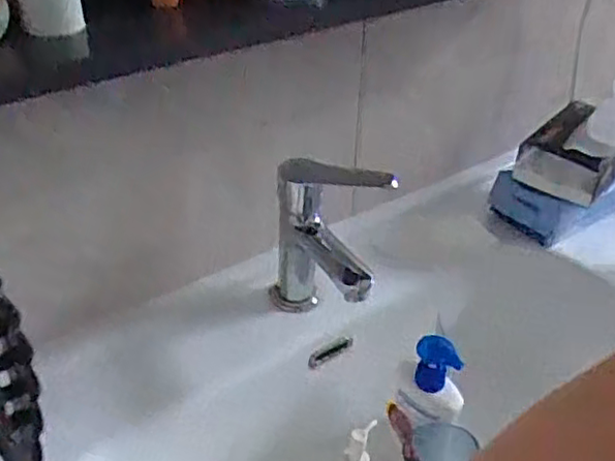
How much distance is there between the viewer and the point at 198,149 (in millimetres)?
674

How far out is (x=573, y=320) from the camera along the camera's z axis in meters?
0.764

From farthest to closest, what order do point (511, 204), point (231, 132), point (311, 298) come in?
point (511, 204), point (311, 298), point (231, 132)

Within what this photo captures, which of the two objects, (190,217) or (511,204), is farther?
(511,204)

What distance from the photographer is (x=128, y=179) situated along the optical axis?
0.640 m

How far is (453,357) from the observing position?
2.198 feet

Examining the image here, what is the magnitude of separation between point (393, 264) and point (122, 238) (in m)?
0.299

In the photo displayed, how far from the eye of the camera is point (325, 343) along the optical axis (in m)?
0.738

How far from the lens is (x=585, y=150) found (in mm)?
764

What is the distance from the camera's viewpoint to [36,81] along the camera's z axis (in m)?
0.458

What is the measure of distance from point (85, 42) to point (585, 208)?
1.890 ft

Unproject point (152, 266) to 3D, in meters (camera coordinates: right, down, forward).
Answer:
(-0.153, 0.035, 0.688)

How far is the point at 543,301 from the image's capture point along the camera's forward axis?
777 millimetres

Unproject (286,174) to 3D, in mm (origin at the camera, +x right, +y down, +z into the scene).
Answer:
(-20, -54, 666)

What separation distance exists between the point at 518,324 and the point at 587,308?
81mm

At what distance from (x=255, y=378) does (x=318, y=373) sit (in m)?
0.069

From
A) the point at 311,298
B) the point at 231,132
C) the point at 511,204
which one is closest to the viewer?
the point at 231,132

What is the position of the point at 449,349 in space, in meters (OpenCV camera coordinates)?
(0.138, 0.117, 0.674)

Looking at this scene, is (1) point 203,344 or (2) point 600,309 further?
(2) point 600,309

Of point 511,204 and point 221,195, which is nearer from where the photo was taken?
point 221,195

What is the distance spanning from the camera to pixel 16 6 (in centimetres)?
44.7

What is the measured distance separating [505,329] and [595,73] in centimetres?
42.7

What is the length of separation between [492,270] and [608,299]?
5.12 inches
